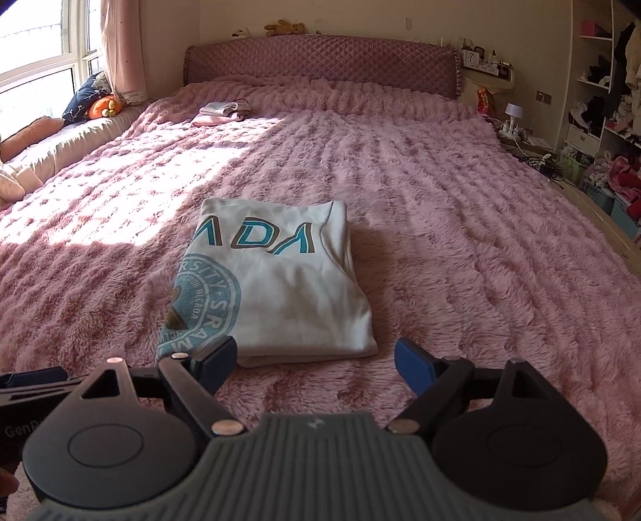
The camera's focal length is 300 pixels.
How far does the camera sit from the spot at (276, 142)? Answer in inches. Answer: The spot at (276, 142) sits about 37.6 in away.
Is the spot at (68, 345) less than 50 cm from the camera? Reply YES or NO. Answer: YES
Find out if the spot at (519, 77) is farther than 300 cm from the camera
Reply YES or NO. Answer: NO
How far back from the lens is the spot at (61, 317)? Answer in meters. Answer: The camera is 0.327 m from the spot at (61, 317).
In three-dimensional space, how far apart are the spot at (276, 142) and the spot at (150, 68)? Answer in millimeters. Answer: Roughly 1353 mm.
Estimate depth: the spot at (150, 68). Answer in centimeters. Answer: About 138.6 cm.
